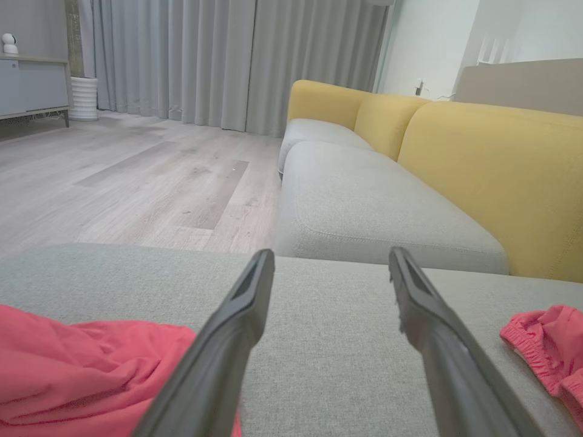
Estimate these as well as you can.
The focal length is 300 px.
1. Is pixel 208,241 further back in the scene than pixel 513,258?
yes
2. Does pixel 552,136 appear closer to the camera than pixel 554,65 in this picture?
yes
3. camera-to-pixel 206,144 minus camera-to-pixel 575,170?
~217.6 cm
